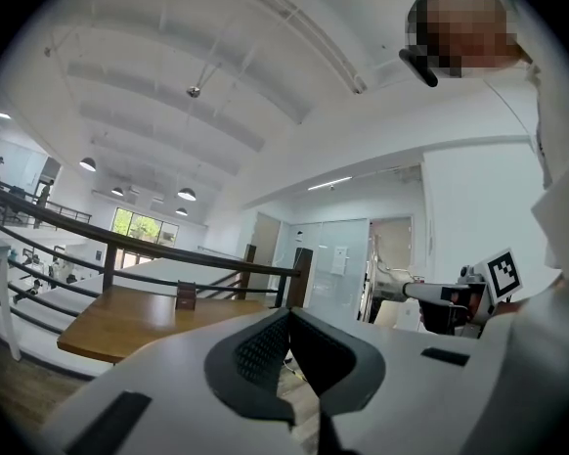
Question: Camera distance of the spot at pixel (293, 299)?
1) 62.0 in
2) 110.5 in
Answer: 1

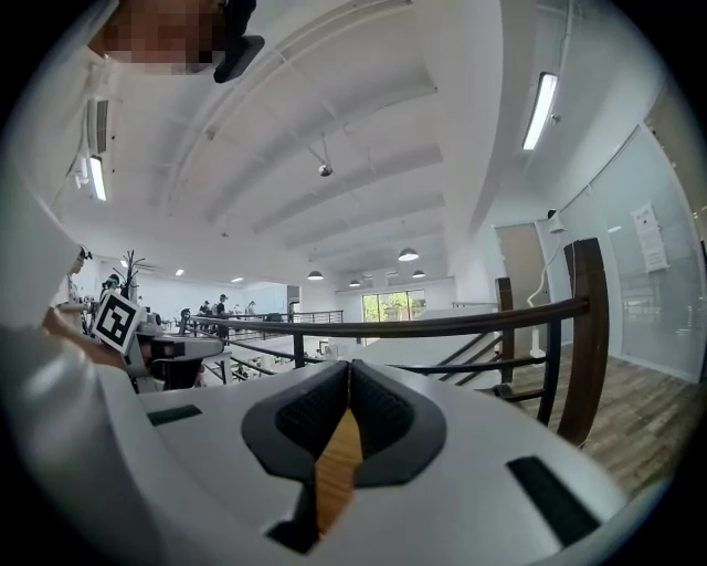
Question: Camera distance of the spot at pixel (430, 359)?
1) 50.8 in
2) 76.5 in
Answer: 2

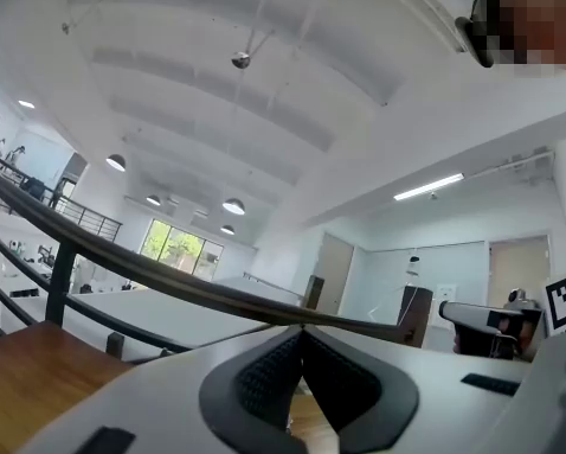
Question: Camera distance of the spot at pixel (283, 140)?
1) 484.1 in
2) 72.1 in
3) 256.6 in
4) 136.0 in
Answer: 4

